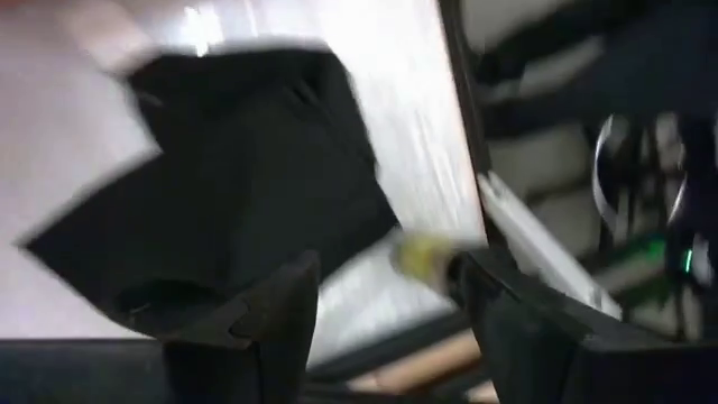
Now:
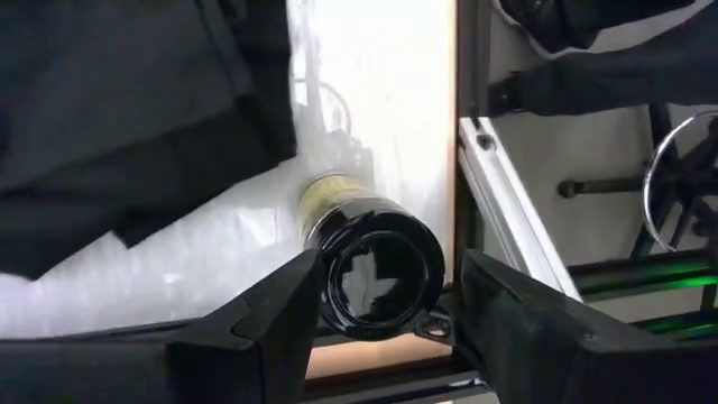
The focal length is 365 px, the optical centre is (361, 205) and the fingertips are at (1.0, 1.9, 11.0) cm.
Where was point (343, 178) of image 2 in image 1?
[423, 235]
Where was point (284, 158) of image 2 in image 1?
[390, 227]
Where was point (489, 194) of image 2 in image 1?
[513, 226]
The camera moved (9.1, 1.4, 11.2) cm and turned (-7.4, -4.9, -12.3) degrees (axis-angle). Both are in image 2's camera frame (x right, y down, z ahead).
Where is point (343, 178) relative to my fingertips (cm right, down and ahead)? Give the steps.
Match in image 1: (423, 235)
Lens distortion: small
With the camera's turn undone = (423, 235) rotated by (7.4, 4.9, 12.3) degrees = (452, 204)
Shift in x = 452 - 343 = 109 px
Pixels from centre = 452 - 361 = 91 px
Depth = (focal length * move right - pixels from centre * move ahead) / shift = (365 * 9.1 - 91 * 11.2) / 109 = (3321.5 - 1019.2) / 109 = 2302.3 / 109 = 21.1 cm
Right of the camera = (x - centre x) * depth / focal length = (343 - 361) * 21.1 / 365 = -1.0 cm
Down from the camera = (y - centre y) * depth / focal length = (178 - 205) * 21.1 / 365 = -1.6 cm
Offset = (right, down, depth) - fingertips = (-1.0, -1.6, 21.1) - (1.0, 1.9, 11.0) = (-2.0, -3.5, 10.1) cm
Between the fingers? no
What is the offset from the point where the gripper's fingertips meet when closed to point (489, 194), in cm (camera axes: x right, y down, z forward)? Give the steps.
Match in image 1: (513, 226)
Lens distortion: small
With the camera's turn undone = (513, 226) rotated by (7.4, 4.9, 12.3) degrees = (547, 216)
Shift in x = 547 - 489 = 58 px
Pixels from centre = 547 - 361 = 186 px
Depth = (focal length * move right - pixels from centre * move ahead) / shift = (365 * 9.1 - 186 * 11.2) / 58 = (3321.5 - 2083.2) / 58 = 1238.3 / 58 = 21.3 cm
Right of the camera = (x - centre x) * depth / focal length = (489 - 361) * 21.3 / 365 = 7.5 cm
Down from the camera = (y - centre y) * depth / focal length = (194 - 205) * 21.3 / 365 = -0.6 cm
Offset = (right, down, depth) - fingertips = (7.5, -0.6, 21.3) - (1.0, 1.9, 11.0) = (6.5, -2.5, 10.3) cm
Between the fingers? no
